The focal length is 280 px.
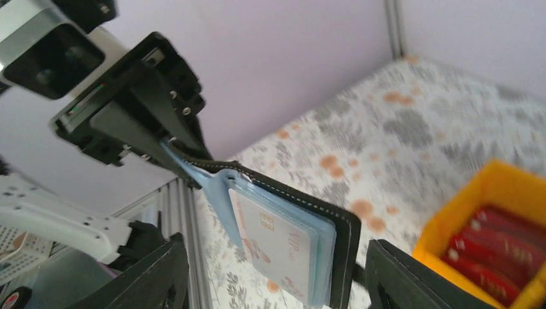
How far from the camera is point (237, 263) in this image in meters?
0.53

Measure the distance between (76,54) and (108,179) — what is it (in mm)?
696

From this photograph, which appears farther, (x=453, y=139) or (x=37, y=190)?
(x=453, y=139)

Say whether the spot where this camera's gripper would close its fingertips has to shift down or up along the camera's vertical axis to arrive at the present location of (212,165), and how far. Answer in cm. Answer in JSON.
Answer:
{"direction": "up", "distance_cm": 2.9}

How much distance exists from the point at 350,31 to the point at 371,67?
13.6cm

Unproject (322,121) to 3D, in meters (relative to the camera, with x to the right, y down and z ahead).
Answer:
(0.127, -0.093, 0.722)

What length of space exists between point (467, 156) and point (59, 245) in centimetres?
106.6

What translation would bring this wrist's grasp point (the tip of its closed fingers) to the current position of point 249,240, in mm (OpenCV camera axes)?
(-18, 20, 84)

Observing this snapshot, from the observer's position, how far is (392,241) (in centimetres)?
44.1

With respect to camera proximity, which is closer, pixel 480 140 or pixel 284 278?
pixel 284 278

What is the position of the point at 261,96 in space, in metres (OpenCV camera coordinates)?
(-0.034, -0.164, 0.747)

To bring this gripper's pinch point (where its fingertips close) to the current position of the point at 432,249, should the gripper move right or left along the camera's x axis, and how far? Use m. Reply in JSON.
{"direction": "right", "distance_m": 0.217}

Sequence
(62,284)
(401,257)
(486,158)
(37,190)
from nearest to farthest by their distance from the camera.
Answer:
(401,257) < (37,190) < (486,158) < (62,284)

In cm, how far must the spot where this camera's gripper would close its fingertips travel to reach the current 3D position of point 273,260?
8.5

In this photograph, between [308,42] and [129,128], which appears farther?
[308,42]

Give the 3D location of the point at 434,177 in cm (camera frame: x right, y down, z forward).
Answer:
(28.3, 3.7, 48.6)

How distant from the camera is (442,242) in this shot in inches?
15.35

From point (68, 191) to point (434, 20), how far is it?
100.5 centimetres

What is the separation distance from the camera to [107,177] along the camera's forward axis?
737mm

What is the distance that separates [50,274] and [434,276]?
37.95 inches

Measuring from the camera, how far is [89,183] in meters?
0.73

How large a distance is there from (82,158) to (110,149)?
0.59 meters

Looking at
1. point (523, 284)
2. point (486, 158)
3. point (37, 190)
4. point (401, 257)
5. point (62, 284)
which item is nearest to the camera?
point (401, 257)

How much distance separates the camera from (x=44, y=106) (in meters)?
0.60

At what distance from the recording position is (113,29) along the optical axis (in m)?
0.56

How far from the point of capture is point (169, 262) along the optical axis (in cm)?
8.2

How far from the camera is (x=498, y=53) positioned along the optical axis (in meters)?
0.53
